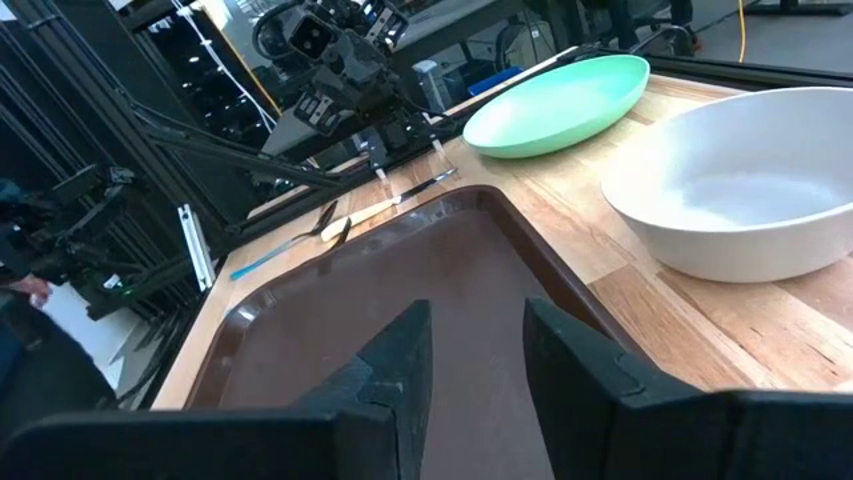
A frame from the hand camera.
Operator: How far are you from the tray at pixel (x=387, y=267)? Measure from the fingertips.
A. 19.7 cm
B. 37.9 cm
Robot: B
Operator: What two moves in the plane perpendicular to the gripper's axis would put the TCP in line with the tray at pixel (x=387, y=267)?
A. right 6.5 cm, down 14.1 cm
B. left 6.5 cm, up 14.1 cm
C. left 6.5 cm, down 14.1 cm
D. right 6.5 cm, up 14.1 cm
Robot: C
